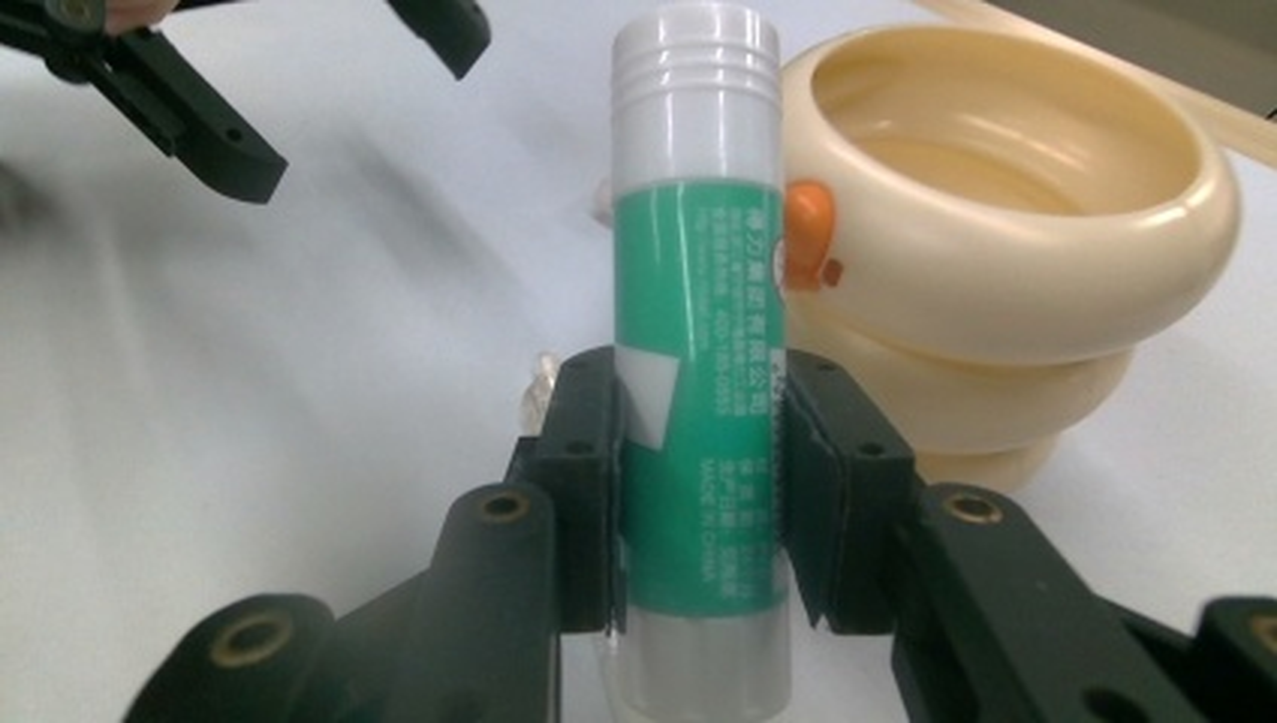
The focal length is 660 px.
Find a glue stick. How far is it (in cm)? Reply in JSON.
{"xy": [703, 646], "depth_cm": 7.6}
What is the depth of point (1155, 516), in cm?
18.4
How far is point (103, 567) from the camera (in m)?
0.167
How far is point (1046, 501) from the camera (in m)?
0.187
